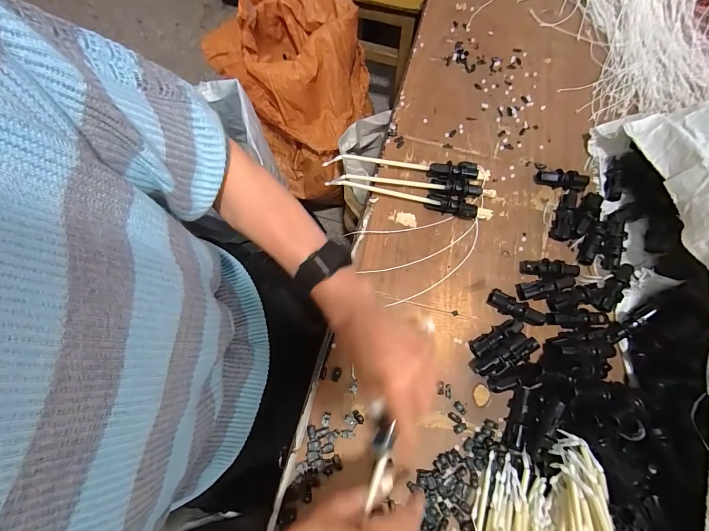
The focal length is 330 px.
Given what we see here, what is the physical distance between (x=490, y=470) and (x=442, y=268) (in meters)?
0.23

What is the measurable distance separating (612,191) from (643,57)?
24.1cm

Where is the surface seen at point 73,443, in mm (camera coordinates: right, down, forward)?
(-143, 90, 169)

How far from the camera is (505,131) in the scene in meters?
0.48

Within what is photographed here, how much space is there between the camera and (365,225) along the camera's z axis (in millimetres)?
443

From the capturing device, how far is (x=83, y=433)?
0.566 ft

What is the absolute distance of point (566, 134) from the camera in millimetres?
476

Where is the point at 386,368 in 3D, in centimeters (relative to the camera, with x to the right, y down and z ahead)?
(2.5, 8.3, 26.7)

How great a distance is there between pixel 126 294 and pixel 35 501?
0.338 feet

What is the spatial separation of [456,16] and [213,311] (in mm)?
582

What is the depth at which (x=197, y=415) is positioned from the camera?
0.27 meters

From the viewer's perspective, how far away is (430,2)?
540mm

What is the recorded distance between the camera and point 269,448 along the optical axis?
1.400 feet

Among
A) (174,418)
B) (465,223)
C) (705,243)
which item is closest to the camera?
(174,418)

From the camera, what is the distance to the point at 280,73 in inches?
27.06

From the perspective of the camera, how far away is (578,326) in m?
0.40

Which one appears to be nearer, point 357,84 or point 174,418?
point 174,418

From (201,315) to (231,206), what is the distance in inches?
4.13

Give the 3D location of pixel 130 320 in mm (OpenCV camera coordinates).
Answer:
(-130, 32, 192)

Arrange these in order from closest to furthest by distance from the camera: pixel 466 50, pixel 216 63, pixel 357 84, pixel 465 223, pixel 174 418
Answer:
pixel 174 418 → pixel 465 223 → pixel 466 50 → pixel 216 63 → pixel 357 84

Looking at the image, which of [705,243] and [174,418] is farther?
[705,243]

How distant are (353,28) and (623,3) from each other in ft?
1.66

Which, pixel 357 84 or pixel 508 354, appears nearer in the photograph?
pixel 508 354
